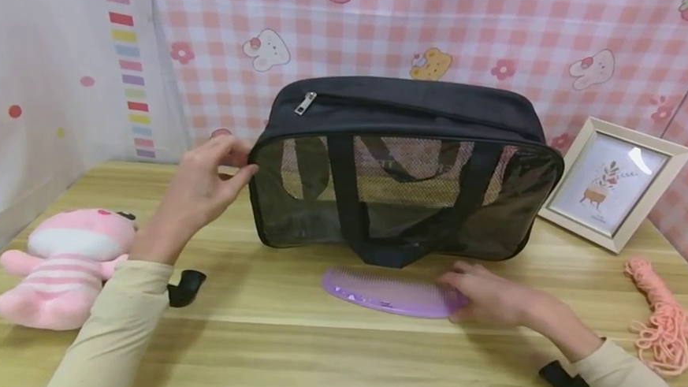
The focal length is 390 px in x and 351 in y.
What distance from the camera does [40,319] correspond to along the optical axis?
44.5 centimetres

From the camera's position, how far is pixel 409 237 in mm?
531

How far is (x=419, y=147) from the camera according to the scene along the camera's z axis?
69.5 centimetres

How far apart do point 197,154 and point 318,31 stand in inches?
12.51

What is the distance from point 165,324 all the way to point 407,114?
15.64 inches

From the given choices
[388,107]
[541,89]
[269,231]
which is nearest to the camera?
[388,107]

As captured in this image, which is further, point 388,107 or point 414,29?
point 414,29

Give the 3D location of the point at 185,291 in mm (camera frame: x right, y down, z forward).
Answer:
(-164, 113, 417)

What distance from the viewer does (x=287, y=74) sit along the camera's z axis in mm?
642

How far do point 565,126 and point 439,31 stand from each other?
28.3cm

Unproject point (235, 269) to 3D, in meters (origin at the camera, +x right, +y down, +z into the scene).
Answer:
(-0.151, 0.117, 0.557)

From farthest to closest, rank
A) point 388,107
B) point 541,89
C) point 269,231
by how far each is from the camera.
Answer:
1. point 541,89
2. point 269,231
3. point 388,107

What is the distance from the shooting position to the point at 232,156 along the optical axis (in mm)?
446

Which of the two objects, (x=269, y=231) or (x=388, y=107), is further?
(x=269, y=231)

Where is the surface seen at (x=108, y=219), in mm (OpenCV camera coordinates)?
(-311, 38, 535)

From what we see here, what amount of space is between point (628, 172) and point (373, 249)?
409mm

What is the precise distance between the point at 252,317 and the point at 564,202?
1.709 ft

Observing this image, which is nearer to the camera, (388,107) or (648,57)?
(388,107)

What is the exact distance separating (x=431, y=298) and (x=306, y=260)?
181mm

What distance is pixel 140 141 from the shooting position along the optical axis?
0.75 m

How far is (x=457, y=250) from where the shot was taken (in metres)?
0.59

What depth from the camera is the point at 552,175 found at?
16.81 inches

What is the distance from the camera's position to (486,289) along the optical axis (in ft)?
1.43
